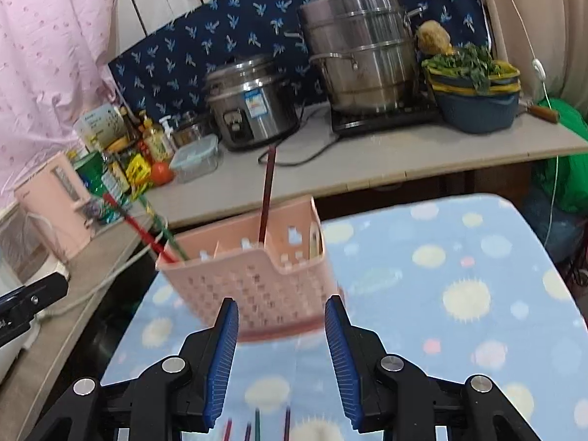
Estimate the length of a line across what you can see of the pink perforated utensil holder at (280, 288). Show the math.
Physical size ≈ 15.5 cm
Opposite edges: (230, 218), (265, 338)
Size in the image = √((265 − 230)² + (338 − 218)²) = 125 px
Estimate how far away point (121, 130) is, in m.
1.08
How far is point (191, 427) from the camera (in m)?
0.07
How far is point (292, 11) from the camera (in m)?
0.83
